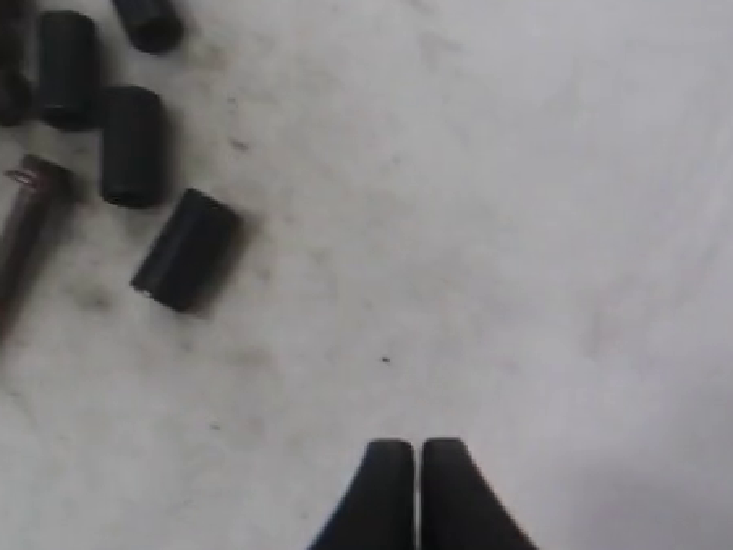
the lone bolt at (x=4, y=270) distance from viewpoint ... 9.9 in
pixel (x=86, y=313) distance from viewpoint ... 9.8 in
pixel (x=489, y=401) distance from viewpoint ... 8.5 in
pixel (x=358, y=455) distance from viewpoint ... 8.7 in
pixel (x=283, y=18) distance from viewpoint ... 10.2 in
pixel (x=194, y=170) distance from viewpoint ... 9.9 in
